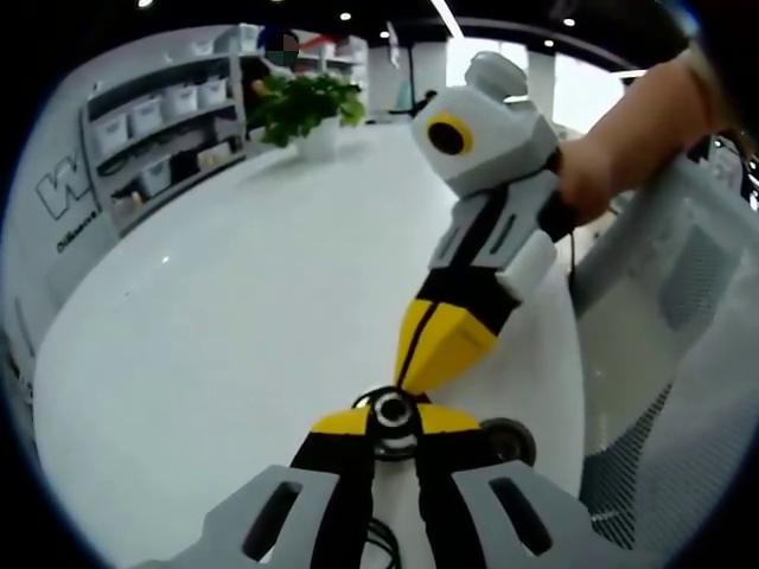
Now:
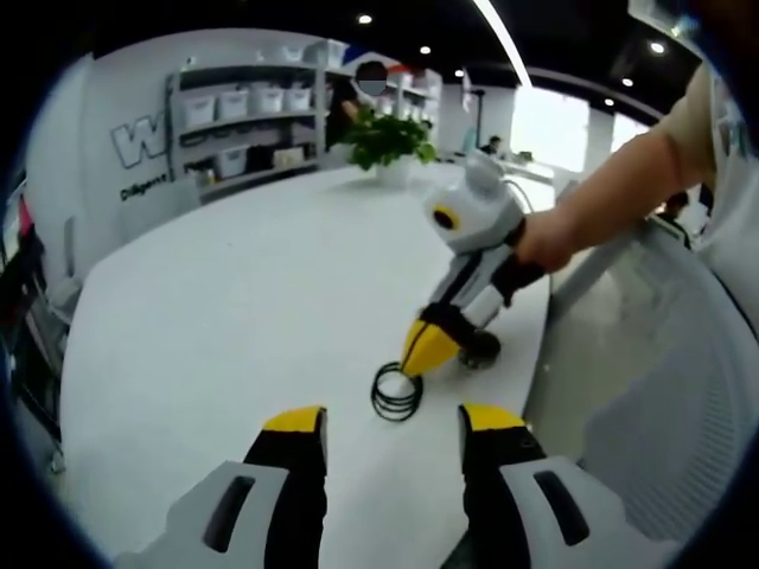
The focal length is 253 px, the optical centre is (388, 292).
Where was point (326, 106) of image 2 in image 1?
[243, 92]
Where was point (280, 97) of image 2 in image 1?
[194, 95]
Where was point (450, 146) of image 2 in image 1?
[382, 106]
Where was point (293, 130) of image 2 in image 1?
[216, 127]
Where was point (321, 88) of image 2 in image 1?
[238, 75]
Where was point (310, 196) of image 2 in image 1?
[222, 195]
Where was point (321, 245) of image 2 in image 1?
[218, 269]
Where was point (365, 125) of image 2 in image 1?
[274, 94]
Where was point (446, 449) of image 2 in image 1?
out of view
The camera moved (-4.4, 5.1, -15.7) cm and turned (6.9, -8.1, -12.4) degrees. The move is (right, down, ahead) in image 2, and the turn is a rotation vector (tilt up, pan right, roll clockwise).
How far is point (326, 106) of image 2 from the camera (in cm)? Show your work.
In image 1: (243, 92)
Lens distortion: too large to triangulate
Depth: about 191.0 cm
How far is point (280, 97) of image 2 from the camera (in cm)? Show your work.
In image 1: (194, 95)
Lens distortion: too large to triangulate
Depth: about 157.2 cm
